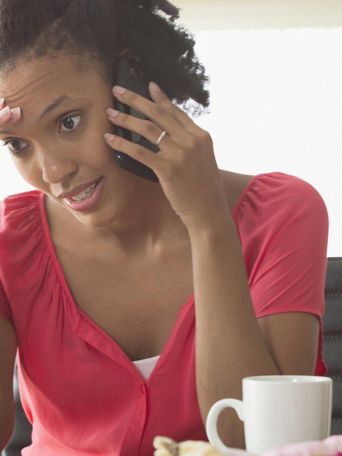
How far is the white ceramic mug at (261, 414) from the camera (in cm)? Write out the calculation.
Endpoints: (207, 416), (331, 416)
Actual size ≈ 12.0 cm
Size in pixels = 331 - 207 = 124 px
Focal length ≈ 1800 px
Depth = focal length × actual size / size in pixels = 1800 × 12.0 / 124 = 174.2 cm
